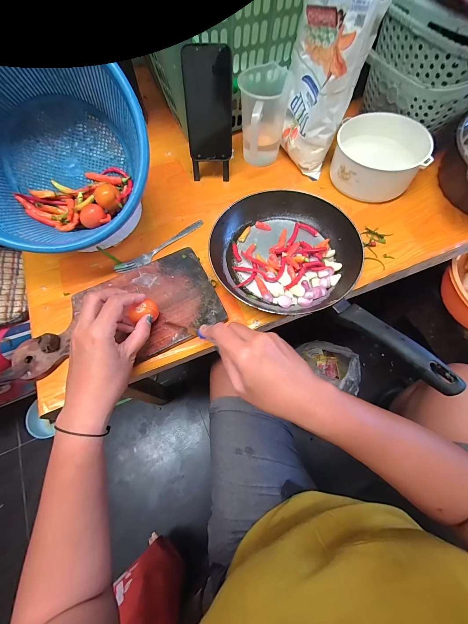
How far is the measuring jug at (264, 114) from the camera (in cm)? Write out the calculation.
Edge pixels: (262, 64), (270, 165)
Real size parallel to the image plane ≈ 19.0 cm
Size in the image = √((270 - 262)² + (165 - 64)²) = 101 px
Focal length ≈ 260 px
Distance from the camera = focal length · real size / size in the image = 260 · 19.0 / 101 = 48.9 cm
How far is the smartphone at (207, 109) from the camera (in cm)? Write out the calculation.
Edge pixels: (206, 44), (206, 161)
Real size parallel to the image plane ≈ 19.5 cm
Size in the image = 161 - 44 = 117 px
Distance from the camera = focal length · real size / size in the image = 260 · 19.5 / 117 = 43.3 cm
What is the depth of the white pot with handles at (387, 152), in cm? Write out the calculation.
Edge pixels: (331, 159), (433, 159)
Real size parallel to the image plane ≈ 18.6 cm
Size in the image = 433 - 331 = 102 px
Distance from the camera = focal length · real size / size in the image = 260 · 18.6 / 102 = 47.4 cm
